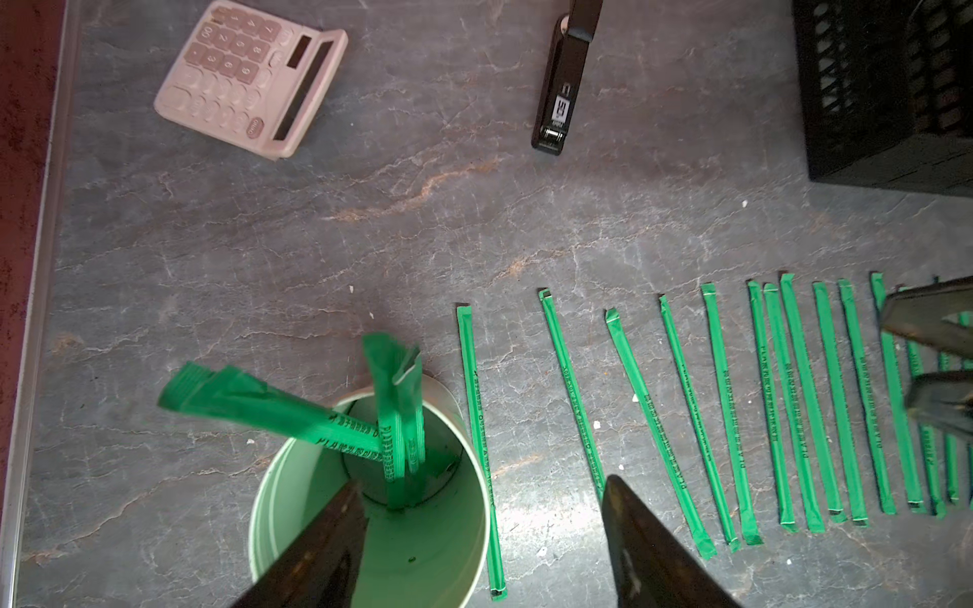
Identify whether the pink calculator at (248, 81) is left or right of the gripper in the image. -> left
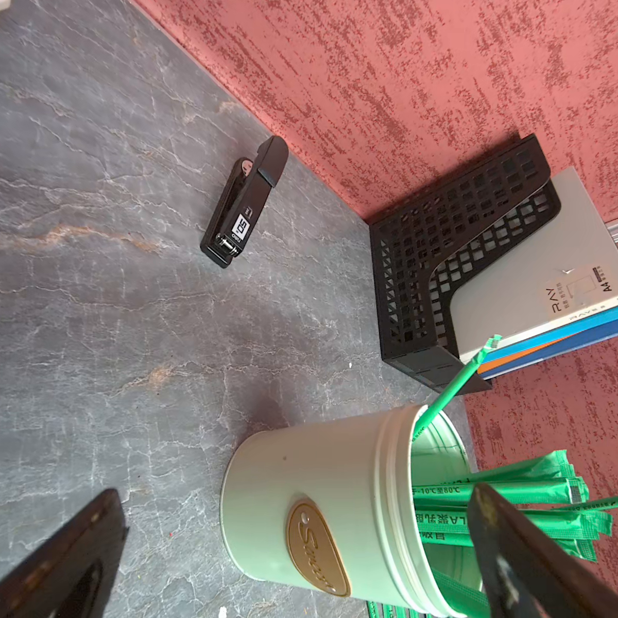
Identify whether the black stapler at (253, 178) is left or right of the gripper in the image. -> left
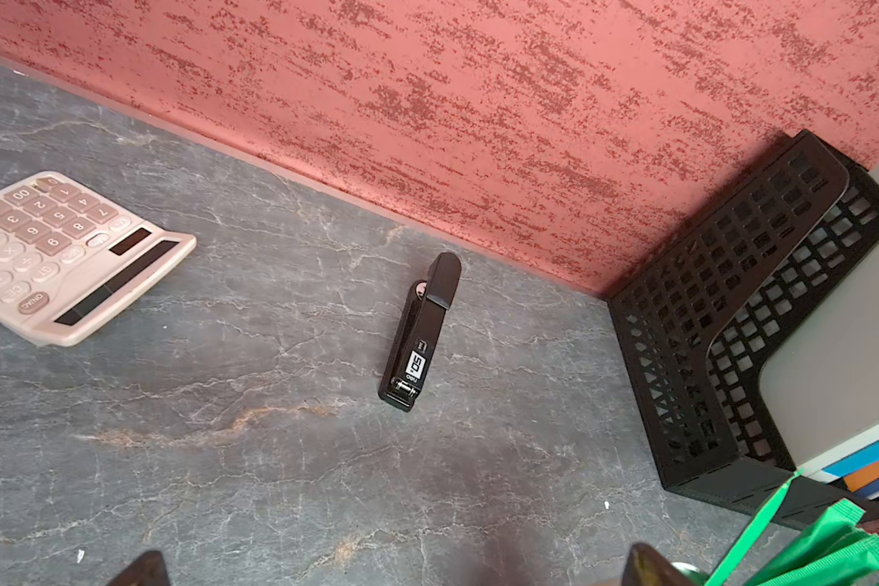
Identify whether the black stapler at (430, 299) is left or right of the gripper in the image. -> right
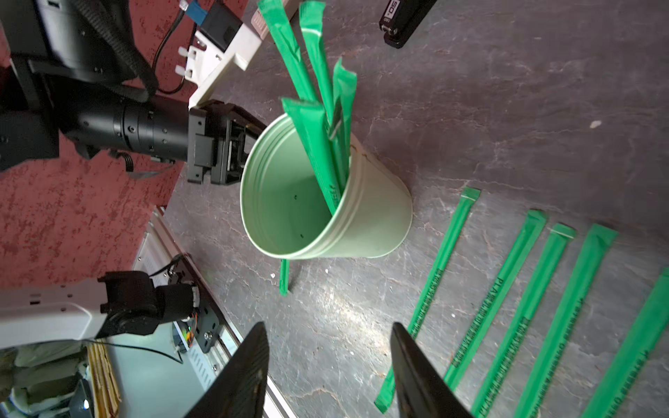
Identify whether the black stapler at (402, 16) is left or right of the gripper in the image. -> right
